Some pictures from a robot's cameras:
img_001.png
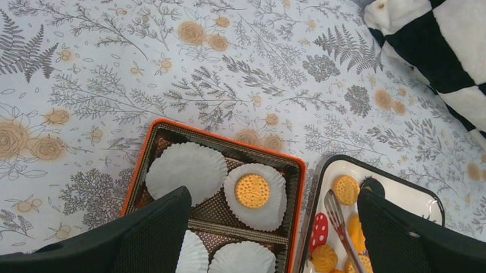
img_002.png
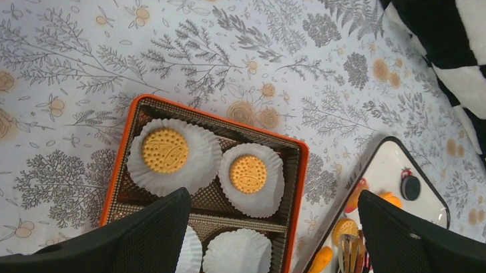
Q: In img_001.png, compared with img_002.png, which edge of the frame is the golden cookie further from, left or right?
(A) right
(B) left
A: B
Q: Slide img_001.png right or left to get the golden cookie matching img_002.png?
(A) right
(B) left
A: B
